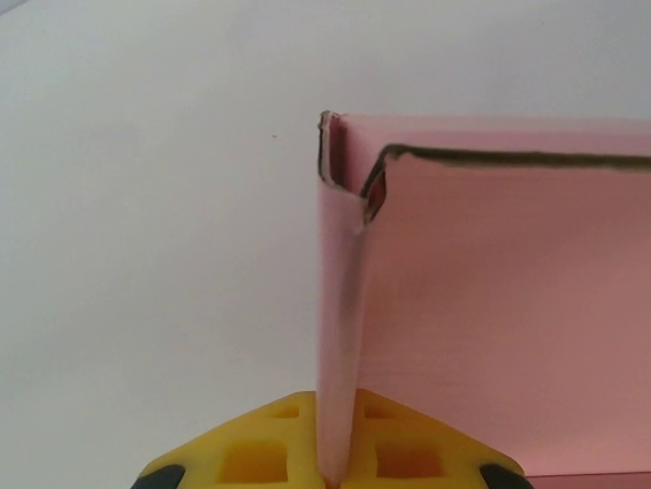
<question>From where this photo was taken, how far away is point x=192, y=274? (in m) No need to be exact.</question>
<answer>approx. 0.28 metres</answer>
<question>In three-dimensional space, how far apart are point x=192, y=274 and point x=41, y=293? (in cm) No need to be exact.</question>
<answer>approx. 11 centimetres</answer>
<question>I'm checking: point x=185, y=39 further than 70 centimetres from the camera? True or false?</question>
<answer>false</answer>
